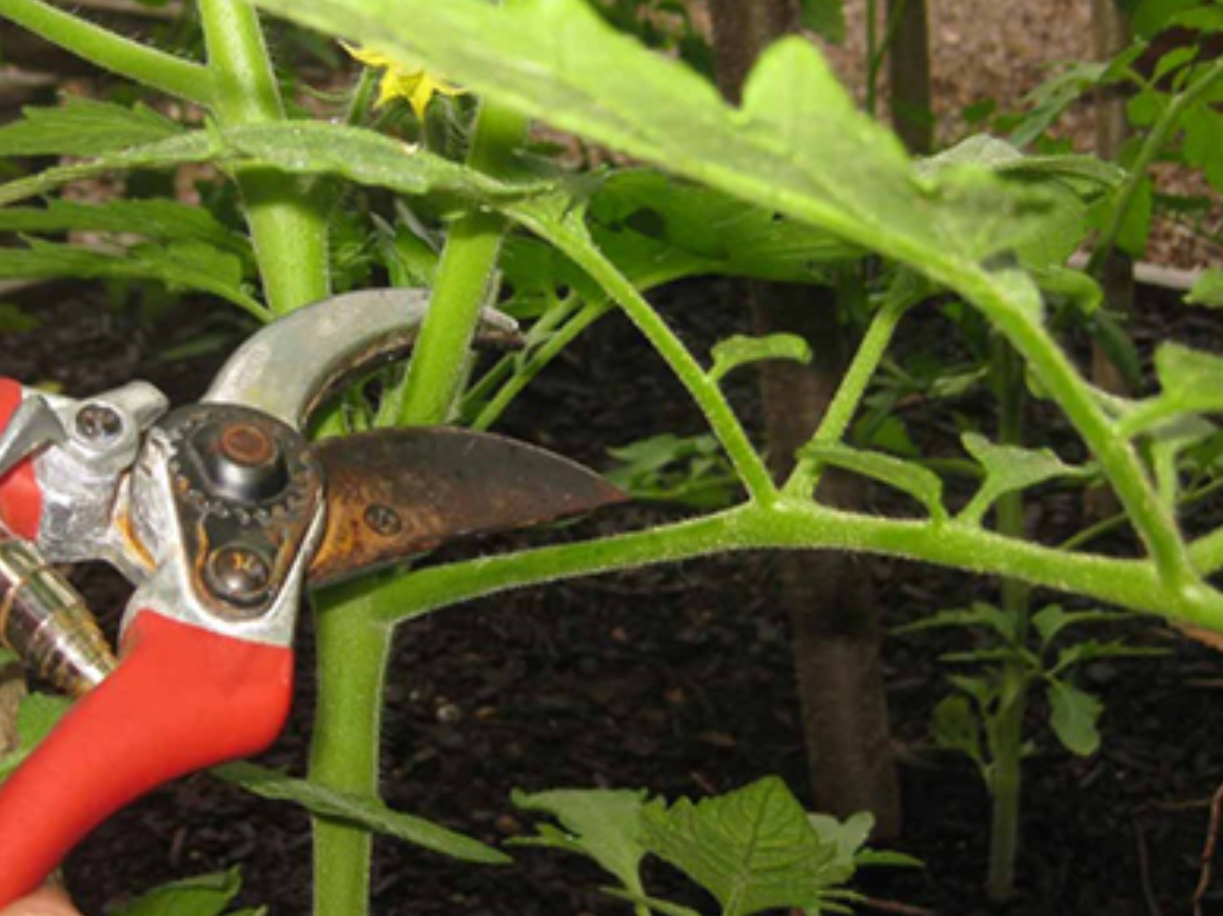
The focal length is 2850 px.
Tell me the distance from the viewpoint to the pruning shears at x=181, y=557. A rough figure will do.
48 cm
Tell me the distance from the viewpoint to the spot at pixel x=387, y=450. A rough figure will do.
50 cm
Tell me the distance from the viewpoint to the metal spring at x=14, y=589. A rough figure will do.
48 cm
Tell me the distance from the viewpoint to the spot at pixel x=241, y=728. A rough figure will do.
47 cm
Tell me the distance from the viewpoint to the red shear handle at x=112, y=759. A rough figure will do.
46 cm
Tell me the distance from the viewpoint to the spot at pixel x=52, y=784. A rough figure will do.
46 cm
